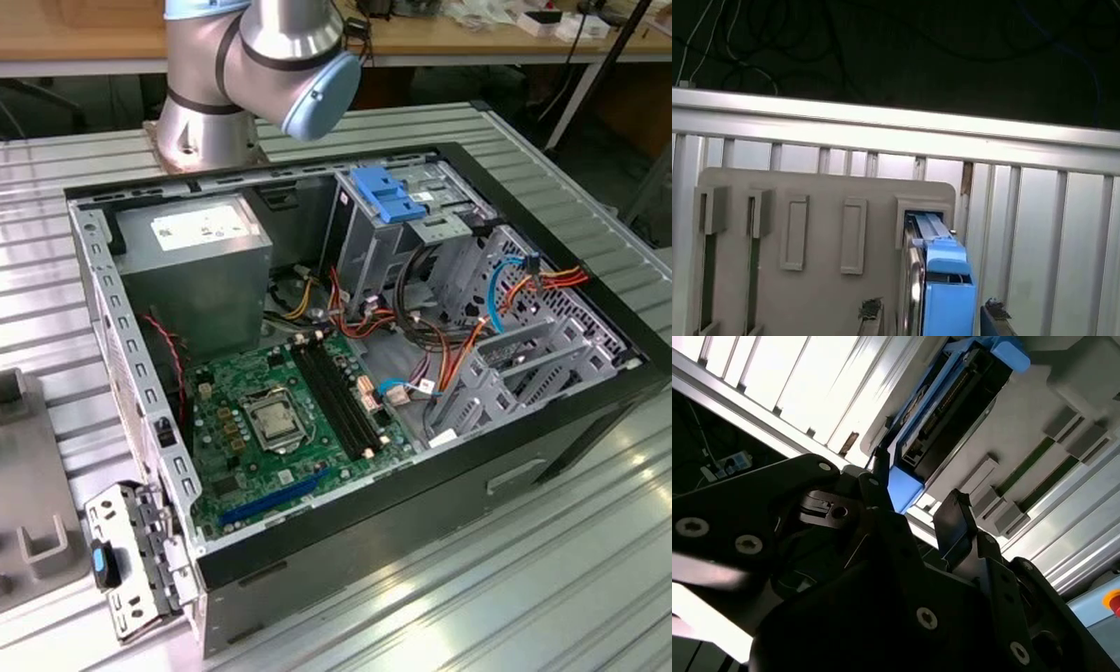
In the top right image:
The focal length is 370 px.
[request] Find the distance between the disk at x=947, y=299 and the camera. Reply in plain English.
[reply] It's roughly 0.151 metres from the lens.
[request] For this image, determine the depth of the ribbed worktop at x=1090, y=249. Reply in plain English.
[reply] Estimated at 0.311 metres.
[request] From this vantage point, how far off is the grey fixture at x=821, y=316? Reply in plain English.
[reply] About 0.302 metres.
[request] Let me know how far beyond the surface at x=1007, y=219 the surface at x=836, y=59 sits along the viewing direction. Reply in plain English.
[reply] Looks like 0.815 metres.
[request] Range to the surface at x=790, y=278? Reply in plain English.
[reply] Around 0.302 metres.
